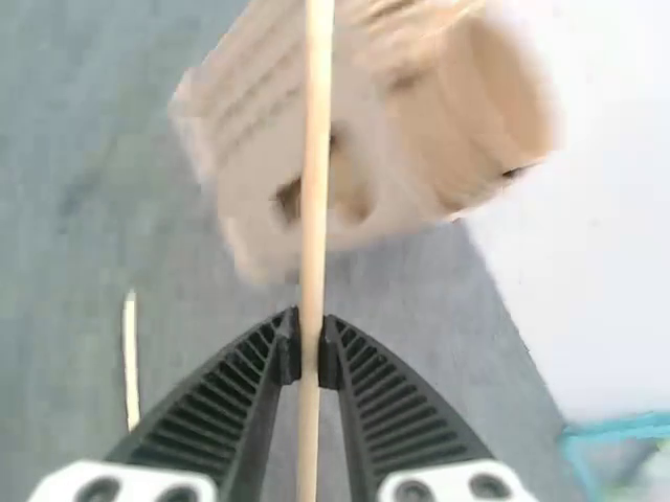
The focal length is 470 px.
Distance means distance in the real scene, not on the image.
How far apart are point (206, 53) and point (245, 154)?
0.300ft

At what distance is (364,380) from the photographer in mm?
107

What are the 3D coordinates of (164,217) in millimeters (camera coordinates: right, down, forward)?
(-109, -21, 284)

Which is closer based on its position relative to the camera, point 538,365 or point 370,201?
point 370,201

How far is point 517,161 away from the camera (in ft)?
0.681

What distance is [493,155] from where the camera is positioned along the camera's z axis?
0.202 metres

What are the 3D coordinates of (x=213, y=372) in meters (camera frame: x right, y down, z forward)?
(-0.029, 0.026, 0.102)

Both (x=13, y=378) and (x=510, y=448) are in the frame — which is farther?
(x=510, y=448)

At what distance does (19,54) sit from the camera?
0.798 feet

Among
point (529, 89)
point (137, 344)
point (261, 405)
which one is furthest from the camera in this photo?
point (137, 344)

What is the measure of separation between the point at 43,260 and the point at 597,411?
534 millimetres

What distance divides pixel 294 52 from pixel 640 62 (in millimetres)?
295

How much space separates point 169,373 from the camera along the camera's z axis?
0.888 ft

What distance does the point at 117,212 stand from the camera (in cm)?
26.6

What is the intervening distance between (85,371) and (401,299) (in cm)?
25.2

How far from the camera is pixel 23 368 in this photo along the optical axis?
0.225 meters

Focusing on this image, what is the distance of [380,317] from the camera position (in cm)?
39.4

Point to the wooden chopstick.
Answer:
[315, 157]
